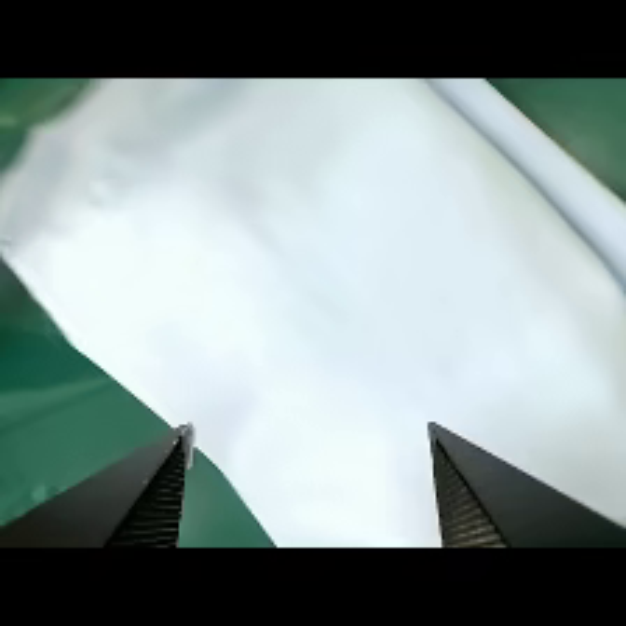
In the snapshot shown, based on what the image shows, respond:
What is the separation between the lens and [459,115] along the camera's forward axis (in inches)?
10.91

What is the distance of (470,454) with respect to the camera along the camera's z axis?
0.142m

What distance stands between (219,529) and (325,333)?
0.397 ft

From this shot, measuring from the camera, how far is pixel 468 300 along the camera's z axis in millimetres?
276

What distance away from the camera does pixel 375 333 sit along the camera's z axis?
0.297m

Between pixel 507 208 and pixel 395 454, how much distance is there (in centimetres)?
11.7

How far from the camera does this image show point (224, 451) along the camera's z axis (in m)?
0.338

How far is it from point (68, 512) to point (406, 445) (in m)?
0.199

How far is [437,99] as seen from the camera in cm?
28.1

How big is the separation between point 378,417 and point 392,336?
3.8 centimetres

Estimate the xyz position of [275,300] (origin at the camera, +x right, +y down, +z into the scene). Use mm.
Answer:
(2, -24, 323)

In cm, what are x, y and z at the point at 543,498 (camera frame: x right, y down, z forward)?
(5.0, 2.8, 11.7)

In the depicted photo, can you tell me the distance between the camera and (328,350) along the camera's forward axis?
309 mm

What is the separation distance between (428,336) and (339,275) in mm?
52

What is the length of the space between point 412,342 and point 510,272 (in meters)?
0.051

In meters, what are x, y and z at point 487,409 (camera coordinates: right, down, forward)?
(0.092, 0.026, 0.272)

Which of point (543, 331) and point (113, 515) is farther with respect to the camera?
point (543, 331)

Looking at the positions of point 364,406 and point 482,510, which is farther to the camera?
point 364,406

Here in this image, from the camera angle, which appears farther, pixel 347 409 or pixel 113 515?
pixel 347 409

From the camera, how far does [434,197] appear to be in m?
0.282

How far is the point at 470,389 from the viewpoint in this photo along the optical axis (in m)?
0.276
